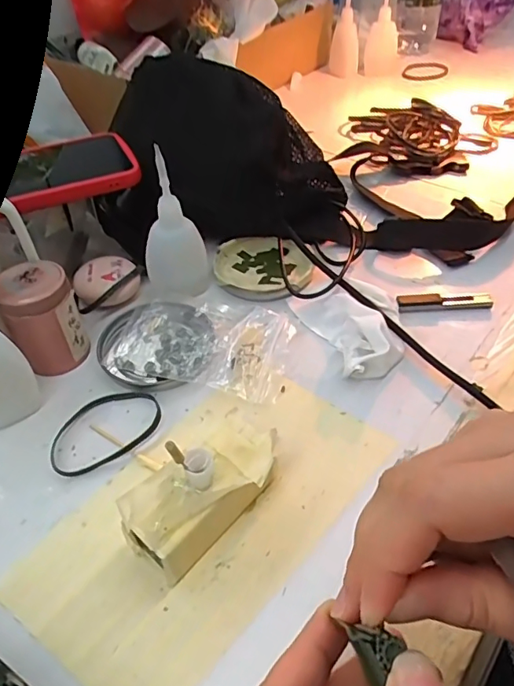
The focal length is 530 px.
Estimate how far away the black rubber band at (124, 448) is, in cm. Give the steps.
Edge pixels: (49, 457), (158, 403)
Physical size ≈ 7.4 cm
Size in pixels = √((158 − 49)² + (457 − 403)²) = 122 px
Depth = focal length × physical size / size in pixels = 530 × 7.4 / 122 = 32.1 cm
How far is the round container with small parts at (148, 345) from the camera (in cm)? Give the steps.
Edge pixels: (96, 345), (214, 345)
Physical size ≈ 8.1 cm
Size in pixels = 214 − 96 = 118 px
Depth = focal length × physical size / size in pixels = 530 × 8.1 / 118 = 36.4 cm
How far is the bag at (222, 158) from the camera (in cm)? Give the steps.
Edge pixels: (97, 200), (346, 200)
Physical size ≈ 20.6 cm
Size in pixels = 346 − 97 = 249 px
Depth = focal length × physical size / size in pixels = 530 × 20.6 / 249 = 43.8 cm
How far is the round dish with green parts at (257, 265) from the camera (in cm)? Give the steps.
Edge pixels: (212, 269), (314, 269)
Physical size ≈ 8.1 cm
Size in pixels = 314 − 212 = 102 px
Depth = focal length × physical size / size in pixels = 530 × 8.1 / 102 = 42.1 cm
